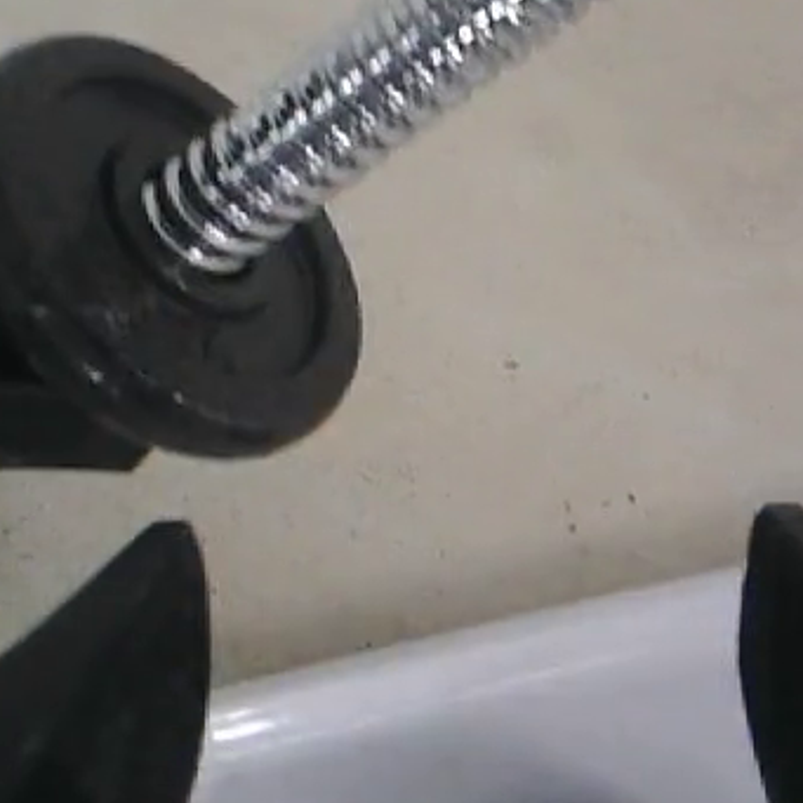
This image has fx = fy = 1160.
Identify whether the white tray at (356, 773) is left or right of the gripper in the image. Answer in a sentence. For the white tray at (356, 773), it's left.
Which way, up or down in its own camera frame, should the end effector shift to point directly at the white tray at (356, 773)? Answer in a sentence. The answer is down.
